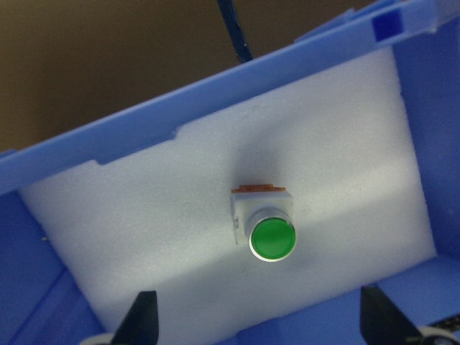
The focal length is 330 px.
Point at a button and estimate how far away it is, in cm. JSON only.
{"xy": [272, 237], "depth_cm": 20.5}
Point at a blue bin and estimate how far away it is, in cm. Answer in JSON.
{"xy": [180, 115], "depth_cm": 11.5}
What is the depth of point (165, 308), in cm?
27.9
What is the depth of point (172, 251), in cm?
26.7
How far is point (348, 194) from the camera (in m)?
0.265
